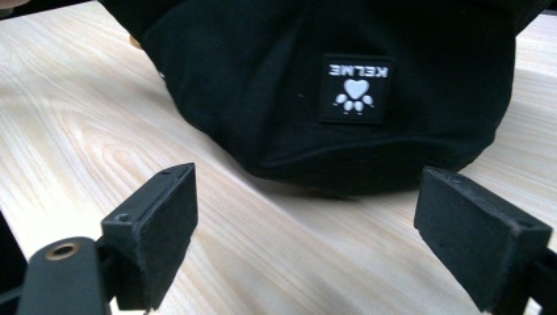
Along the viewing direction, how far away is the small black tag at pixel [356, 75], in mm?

approximately 128 millimetres

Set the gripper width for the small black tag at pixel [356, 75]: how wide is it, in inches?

approximately 1.2 inches

